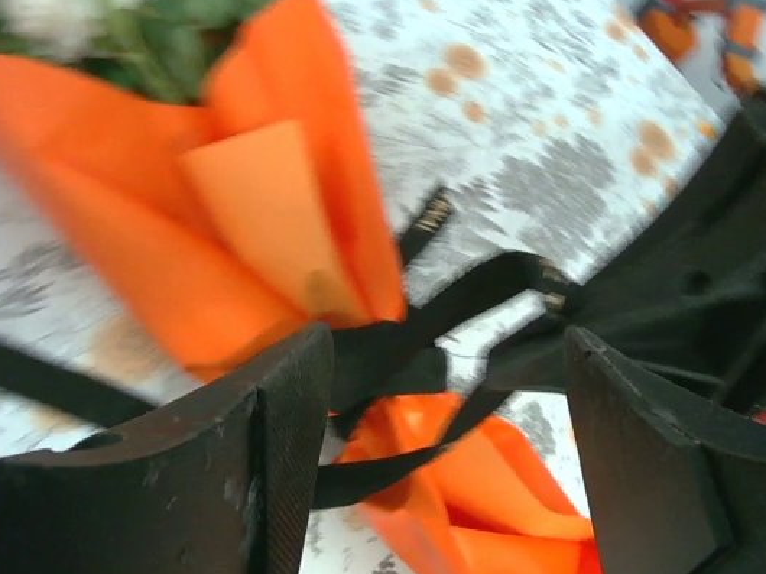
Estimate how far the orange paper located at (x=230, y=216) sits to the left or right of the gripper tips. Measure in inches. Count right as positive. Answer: -4.4
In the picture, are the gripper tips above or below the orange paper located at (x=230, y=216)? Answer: Below.
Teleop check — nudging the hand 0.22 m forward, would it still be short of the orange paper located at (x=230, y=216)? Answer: Nope.
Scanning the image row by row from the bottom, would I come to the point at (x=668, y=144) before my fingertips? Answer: Nope.
